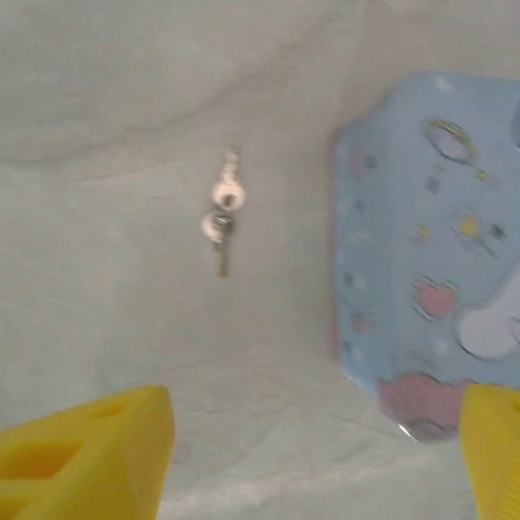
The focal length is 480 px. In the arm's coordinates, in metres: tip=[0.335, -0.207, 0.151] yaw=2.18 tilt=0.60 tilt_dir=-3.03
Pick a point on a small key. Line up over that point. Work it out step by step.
Small key: pixel (224, 222)
Where the gripper would land: (223, 326)
Error right in the image ~ 0.000 m
Error up in the image ~ 0.047 m
Image right, in the arm's axes = (cos(yaw), sin(yaw)) = (cos(2.18), sin(2.18)) = (-0.572, 0.820)
Image up, in the arm's axes = (-sin(yaw), cos(yaw)) = (-0.820, -0.572)
Move = error right * image right + error up * image up = 0.000 * (-0.572, 0.820) + 0.047 * (-0.820, -0.572) = (-0.039, -0.027) m
New position = tip + move = (0.335, -0.207) + (-0.039, -0.027) = (0.296, -0.234) m
Distance to move = sqrt((-0.039)**2 + (-0.027)**2) = 0.047 m
Lined up before moving (within 0.02 m)? 0.047 >= 0.02, so no
